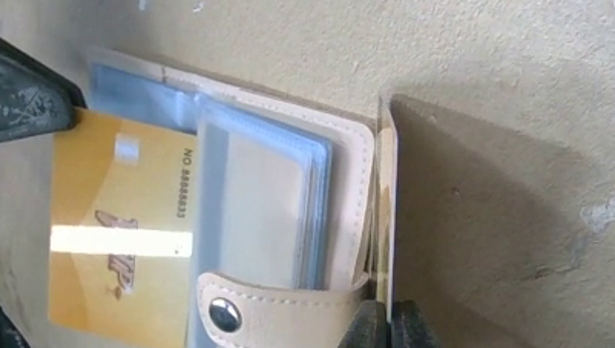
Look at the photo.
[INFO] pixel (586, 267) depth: 13.2 centimeters.
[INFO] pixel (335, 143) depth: 18.3 centimeters.
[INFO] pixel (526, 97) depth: 13.9 centimeters.
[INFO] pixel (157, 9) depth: 24.9 centimeters.
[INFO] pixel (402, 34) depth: 16.4 centimeters.
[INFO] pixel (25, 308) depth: 41.4 centimeters.
